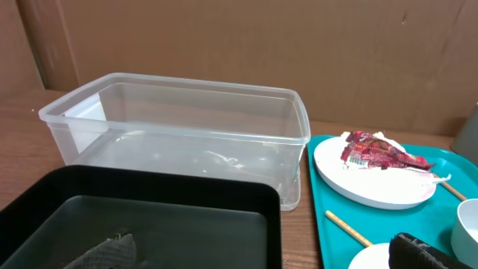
- If the camera rolled a half turn around its lens axis, which side of the image would the chopstick at (329, 214) be on, left or right?
- Left
- Measuring x from the photo's centre, increasing to the left, is the chopstick at (329, 214)'s horizontal error positive or negative?
- Negative
